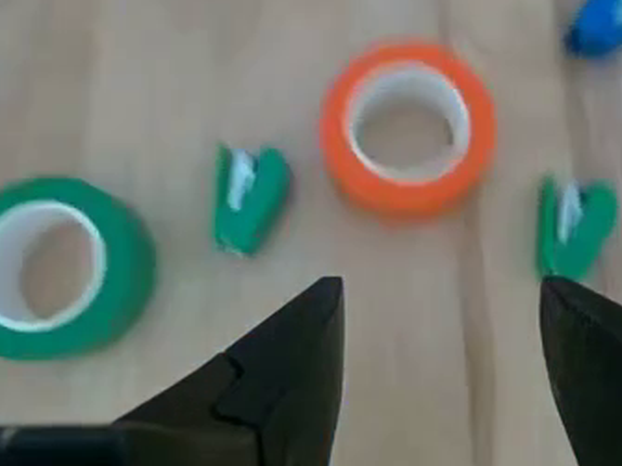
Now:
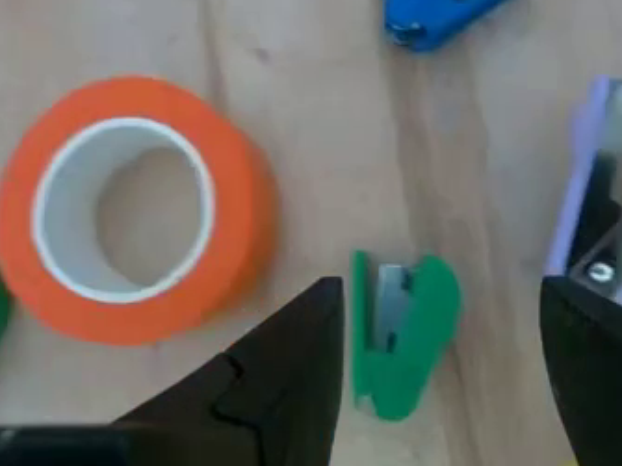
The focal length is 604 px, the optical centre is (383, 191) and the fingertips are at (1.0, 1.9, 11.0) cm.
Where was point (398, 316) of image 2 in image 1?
[574, 220]
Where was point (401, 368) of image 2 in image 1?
[575, 253]
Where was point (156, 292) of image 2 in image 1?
[425, 182]
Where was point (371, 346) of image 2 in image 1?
[556, 239]
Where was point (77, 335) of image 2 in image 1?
[371, 200]
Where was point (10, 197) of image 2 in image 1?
[333, 107]
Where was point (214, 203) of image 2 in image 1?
[469, 130]
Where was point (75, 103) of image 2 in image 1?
[382, 54]
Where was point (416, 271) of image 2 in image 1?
[588, 192]
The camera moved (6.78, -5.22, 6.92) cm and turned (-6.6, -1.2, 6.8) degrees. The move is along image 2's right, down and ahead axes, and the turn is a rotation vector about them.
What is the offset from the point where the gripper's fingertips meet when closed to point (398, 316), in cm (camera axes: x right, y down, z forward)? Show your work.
Same point in image 1: (574, 220)
Lens distortion: small
With the camera's turn undone = (574, 220) rotated by (6.6, 1.2, -6.8) degrees = (587, 127)
Disparity in x = 587 - 398 = 189 px
Pixels from centre = 587 - 383 = 204 px
Depth = (focal length · move right - pixels from centre · move ahead) / disparity = (604 · 6.78 - 204 · 6.92) / 189 = (4095.12 - 1411.68) / 189 = 2683.44 / 189 = 14.2 cm
Right of the camera = (x - centre x) · depth / focal length = (398 - 383) · 14.2 / 604 = 0.4 cm
Down from the camera = (y - centre y) · depth / focal length = (316 - 191) · 14.2 / 604 = 2.9 cm
Offset = (right, down, depth) - fingertips = (0.4, 2.9, 14.2) - (1.0, 1.9, 11.0) = (-0.6, 1.0, 3.2) cm
Between the fingers? no
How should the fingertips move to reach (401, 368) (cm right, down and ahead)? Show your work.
Same point in image 1: (575, 253)
Lens distortion: small
With the camera's turn undone = (575, 253) rotated by (6.6, 1.2, -6.8) degrees = (590, 160)
Disparity in y = 160 - 368 = -208 px
Pixels from centre = 160 - 191 = -31 px
Depth = (focal length · move down - pixels from centre · move ahead) / disparity = (604 · (-5.22) - (-31) · 6.92) / (-208) = (-3152.88 - (-214.52)) / (-208) = -2938.36 / (-208) = 14.1 cm
Right of the camera = (x - centre x) · depth / focal length = (401 - 383) · 14.1 / 604 = 0.4 cm
Down from the camera = (y - centre y) · depth / focal length = (368 - 191) · 14.1 / 604 = 4.1 cm
Offset = (right, down, depth) - fingertips = (0.4, 4.1, 14.1) - (1.0, 1.9, 11.0) = (-0.6, 2.2, 3.1) cm
Between the fingers? no
